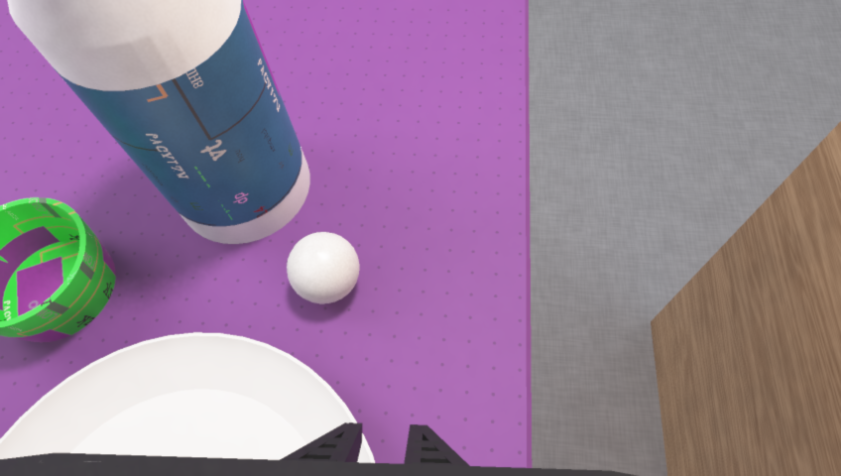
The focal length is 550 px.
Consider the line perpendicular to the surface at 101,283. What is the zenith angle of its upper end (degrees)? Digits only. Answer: 81
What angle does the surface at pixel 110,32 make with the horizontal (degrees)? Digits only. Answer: 62
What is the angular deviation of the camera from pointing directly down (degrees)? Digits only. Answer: 28
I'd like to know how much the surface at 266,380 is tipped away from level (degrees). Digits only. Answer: 27
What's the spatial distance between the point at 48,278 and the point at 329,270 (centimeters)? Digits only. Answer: 12.3
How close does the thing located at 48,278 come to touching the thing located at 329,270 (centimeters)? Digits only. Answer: 7.2
